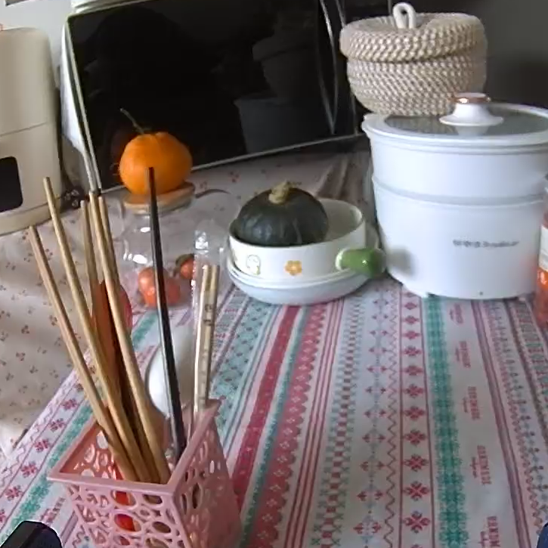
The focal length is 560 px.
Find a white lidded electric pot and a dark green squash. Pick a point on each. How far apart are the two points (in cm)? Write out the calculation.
White lidded electric pot: at (469, 207), depth ≈ 50.8 cm
Dark green squash: at (283, 215), depth ≈ 58.7 cm
Difference in the image plane ≈ 18.0 cm
Depth difference = 58.7 − 50.8 = 7.9 cm
Distance = √(difference in the image plane² + depth difference²) = √(18.0² + 7.9²) = 19.7 cm
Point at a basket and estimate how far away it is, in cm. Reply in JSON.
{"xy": [151, 524], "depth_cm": 27.8}
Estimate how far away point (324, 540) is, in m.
0.347
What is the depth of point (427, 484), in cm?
37.7
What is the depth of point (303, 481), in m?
0.397
